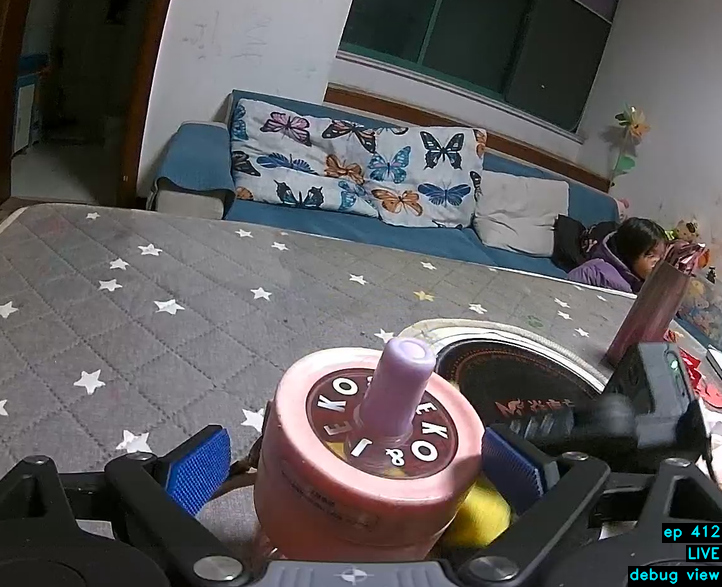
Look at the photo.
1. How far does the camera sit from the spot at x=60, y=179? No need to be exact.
2.5 m
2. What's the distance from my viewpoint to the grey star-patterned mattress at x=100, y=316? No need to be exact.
0.4 m
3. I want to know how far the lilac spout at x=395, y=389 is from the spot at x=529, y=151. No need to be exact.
3.0 m
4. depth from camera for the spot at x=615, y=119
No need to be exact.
2.8 m
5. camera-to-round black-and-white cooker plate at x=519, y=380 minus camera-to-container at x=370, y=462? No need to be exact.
0.4 m
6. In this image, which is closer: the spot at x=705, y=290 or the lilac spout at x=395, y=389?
The lilac spout at x=395, y=389
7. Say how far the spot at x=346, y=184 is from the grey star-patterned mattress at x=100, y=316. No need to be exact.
1.7 m
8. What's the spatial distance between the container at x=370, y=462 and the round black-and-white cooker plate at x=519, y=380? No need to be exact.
0.4 m
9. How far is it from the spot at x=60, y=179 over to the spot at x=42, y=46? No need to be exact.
1.6 m
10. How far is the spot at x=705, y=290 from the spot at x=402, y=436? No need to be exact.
2.6 m
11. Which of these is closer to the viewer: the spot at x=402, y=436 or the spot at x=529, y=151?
The spot at x=402, y=436
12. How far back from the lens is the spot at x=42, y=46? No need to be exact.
2.9 m
